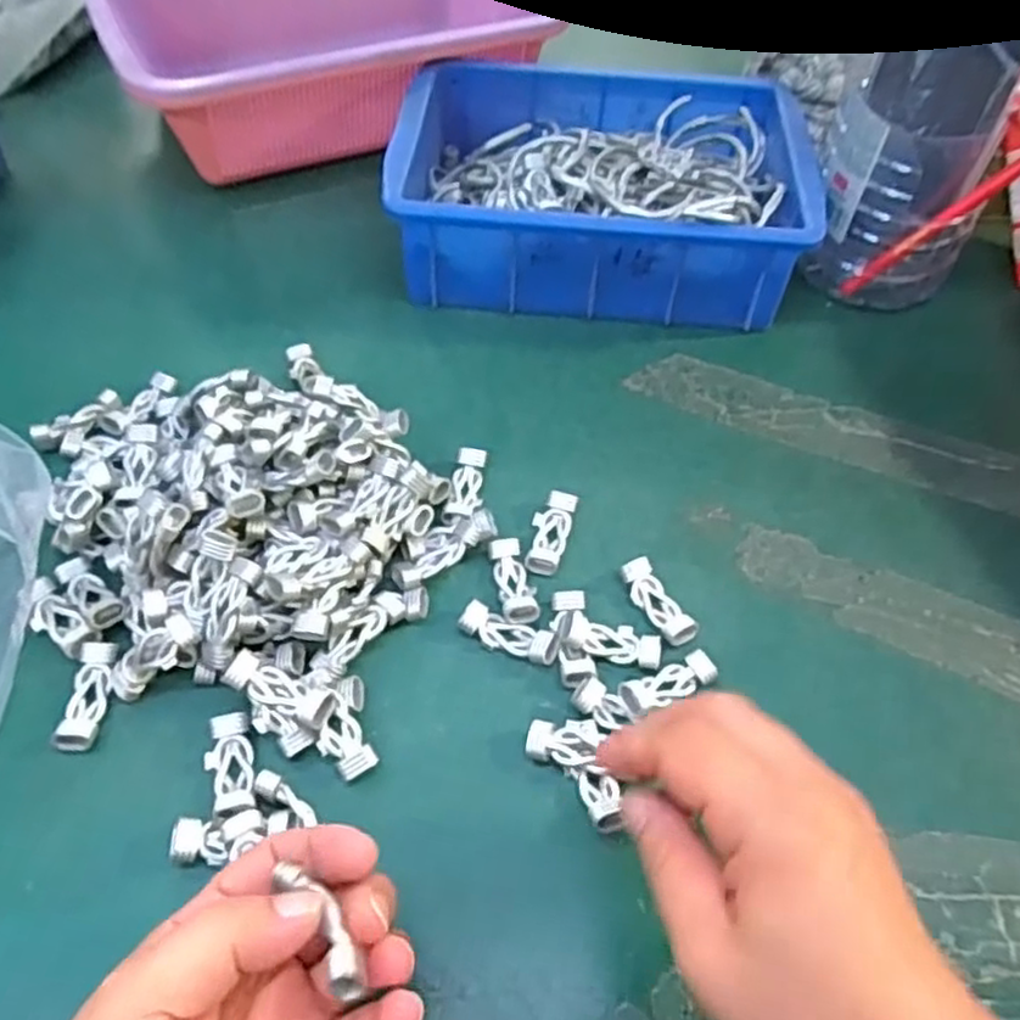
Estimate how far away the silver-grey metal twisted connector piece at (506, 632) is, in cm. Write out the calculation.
Edge pixels: (459, 616), (556, 655)
Real size ≈ 4.6 cm
Apparent size = √((556 - 459)² + (655 - 616)²) = 105 px
Focal length ≈ 830 px
Distance from the camera = focal length × real size / apparent size = 830 × 4.6 / 105 = 36.4 cm
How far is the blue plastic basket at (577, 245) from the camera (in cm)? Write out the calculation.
Edge pixels: (381, 181), (827, 209)
Real size ≈ 28.2 cm
Apparent size = √((827 - 381)² + (209 - 181)²) = 447 px
Distance from the camera = focal length × real size / apparent size = 830 × 28.2 / 447 = 52.4 cm
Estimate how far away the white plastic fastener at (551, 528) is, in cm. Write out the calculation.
Edge pixels: (560, 491), (539, 575)
Real size ≈ 4.2 cm
Apparent size = √((560 - 539)² + (575 - 491)²) = 87 px
Distance from the camera = focal length × real size / apparent size = 830 × 4.2 / 87 = 40.1 cm
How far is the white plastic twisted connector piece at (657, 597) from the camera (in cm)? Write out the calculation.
Edge pixels: (625, 563), (687, 643)
Real size ≈ 4.6 cm
Apparent size = √((687 - 625)² + (643 - 563)²) = 101 px
Distance from the camera = focal length × real size / apparent size = 830 × 4.6 / 101 = 37.8 cm
